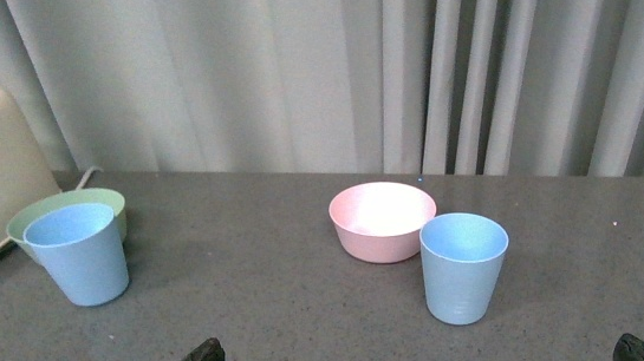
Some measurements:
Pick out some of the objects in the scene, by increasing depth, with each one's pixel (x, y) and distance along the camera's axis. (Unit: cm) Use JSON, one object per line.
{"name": "light blue cup", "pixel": [79, 245], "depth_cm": 42.9}
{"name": "light blue cup", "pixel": [462, 254], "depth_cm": 45.9}
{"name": "light green bowl", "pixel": [15, 228], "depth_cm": 53.5}
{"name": "beige object", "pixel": [26, 177], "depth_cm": 59.3}
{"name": "pink bowl", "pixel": [375, 222], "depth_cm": 59.8}

